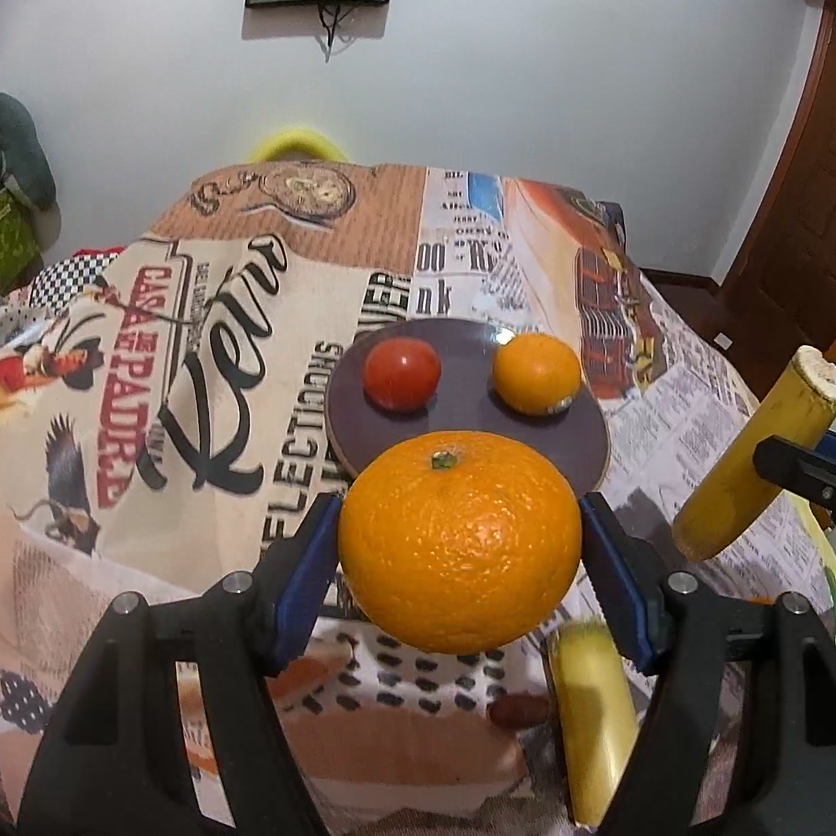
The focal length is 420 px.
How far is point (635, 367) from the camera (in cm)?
37.1
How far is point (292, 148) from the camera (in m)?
1.001
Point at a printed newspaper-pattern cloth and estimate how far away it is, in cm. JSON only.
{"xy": [225, 336], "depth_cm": 27.6}
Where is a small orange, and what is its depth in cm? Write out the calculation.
Pixel: (537, 374)
Edge pixels: (491, 375), (582, 375)
Size in pixels = 582 - 491 = 91 px
True size ~ 6.4 cm
Depth = focal length * true size / size in pixels = 420 * 6.4 / 91 = 29.5 cm
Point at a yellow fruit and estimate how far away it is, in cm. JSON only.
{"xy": [594, 708], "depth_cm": 13.8}
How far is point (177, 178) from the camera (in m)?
0.940
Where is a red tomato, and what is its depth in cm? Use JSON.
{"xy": [402, 374], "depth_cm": 25.4}
